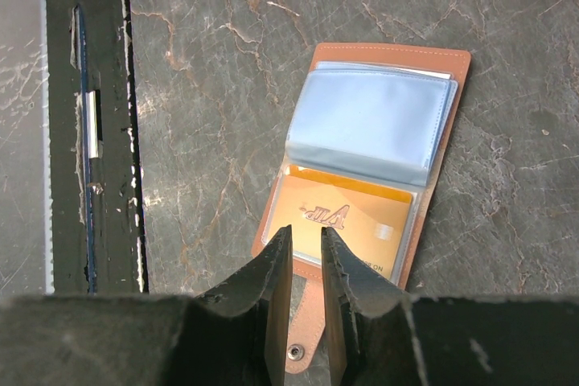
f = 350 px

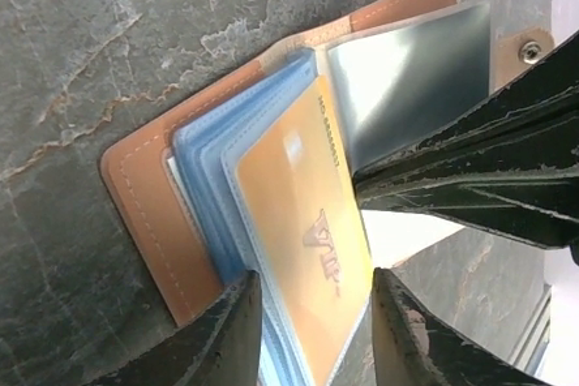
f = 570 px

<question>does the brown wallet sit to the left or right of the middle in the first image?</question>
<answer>right</answer>
